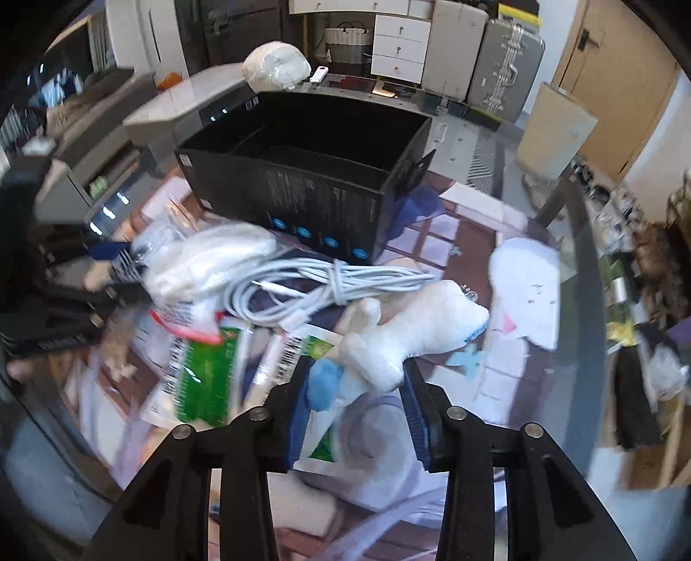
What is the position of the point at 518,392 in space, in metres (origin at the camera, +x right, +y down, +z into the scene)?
(0.113, 0.066, 0.154)

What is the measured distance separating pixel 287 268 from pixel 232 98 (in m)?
0.480

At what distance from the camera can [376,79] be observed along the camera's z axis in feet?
4.408

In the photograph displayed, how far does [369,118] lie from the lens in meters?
0.190

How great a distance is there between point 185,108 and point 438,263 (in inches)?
36.81

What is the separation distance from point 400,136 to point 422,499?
0.269 m

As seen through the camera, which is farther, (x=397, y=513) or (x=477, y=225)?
(x=477, y=225)

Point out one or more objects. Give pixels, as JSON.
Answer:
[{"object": "bundled white cable", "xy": [328, 285]}]

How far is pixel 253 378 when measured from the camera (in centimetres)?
15.2

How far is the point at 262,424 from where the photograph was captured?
0.072 m

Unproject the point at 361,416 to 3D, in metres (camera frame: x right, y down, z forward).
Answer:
(0.002, 0.070, 0.147)

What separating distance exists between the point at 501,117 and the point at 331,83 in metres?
1.395

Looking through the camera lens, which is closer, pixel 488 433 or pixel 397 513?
pixel 488 433

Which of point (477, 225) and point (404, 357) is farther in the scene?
point (477, 225)

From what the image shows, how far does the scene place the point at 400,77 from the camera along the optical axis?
49.41 inches

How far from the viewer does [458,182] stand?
0.821ft

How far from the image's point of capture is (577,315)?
0.185 m

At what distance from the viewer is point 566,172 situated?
0.302 meters
